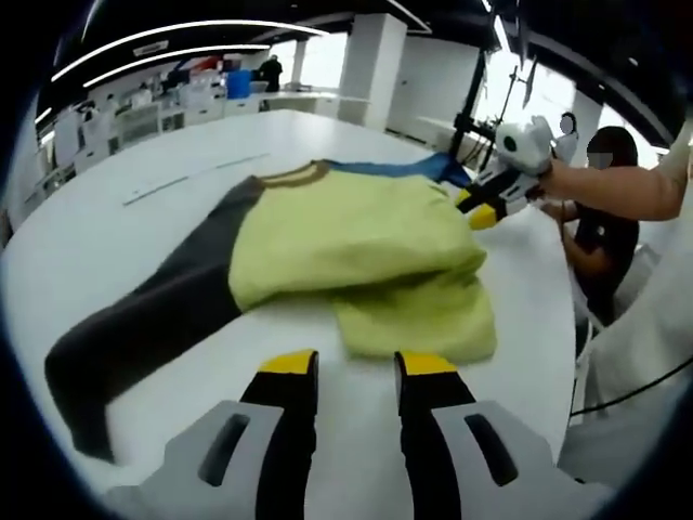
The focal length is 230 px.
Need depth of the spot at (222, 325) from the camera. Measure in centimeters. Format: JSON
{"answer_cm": 13.3}

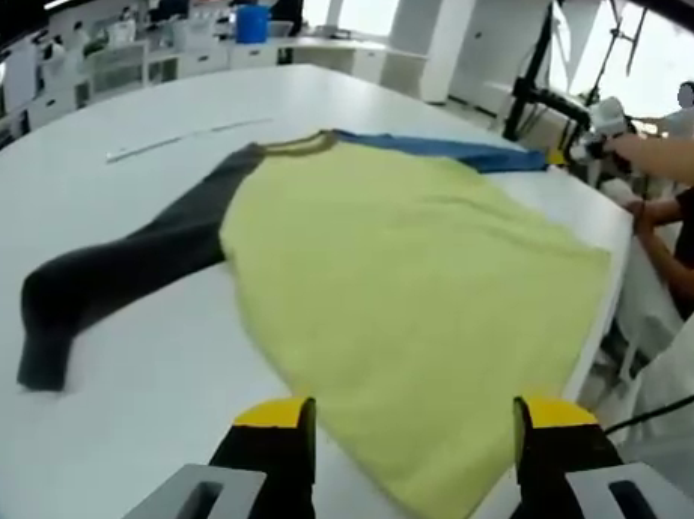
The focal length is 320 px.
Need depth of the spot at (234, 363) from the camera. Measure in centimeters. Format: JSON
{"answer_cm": 17.6}

